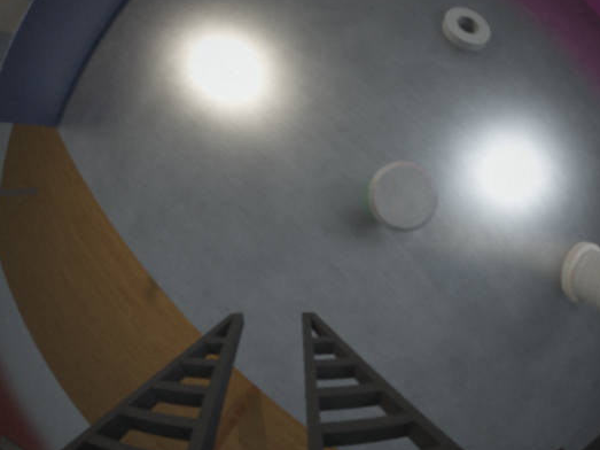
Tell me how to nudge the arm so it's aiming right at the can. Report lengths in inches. Go 3.4 in to the right and 1.3 in up.
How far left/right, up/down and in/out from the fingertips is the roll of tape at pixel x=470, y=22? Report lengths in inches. 9.7 in to the right, 10.9 in up and 8.6 in forward, relative to the hand.
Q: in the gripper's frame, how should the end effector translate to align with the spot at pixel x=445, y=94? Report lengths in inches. You'd go 7.7 in to the right and 6.1 in up.
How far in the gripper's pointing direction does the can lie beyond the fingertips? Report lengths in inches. Roughly 3.9 in ahead of the tips.
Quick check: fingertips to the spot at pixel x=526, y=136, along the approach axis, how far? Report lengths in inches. About 7.4 in along the axis.
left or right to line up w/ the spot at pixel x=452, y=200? It's right for the spot at pixel x=452, y=200.
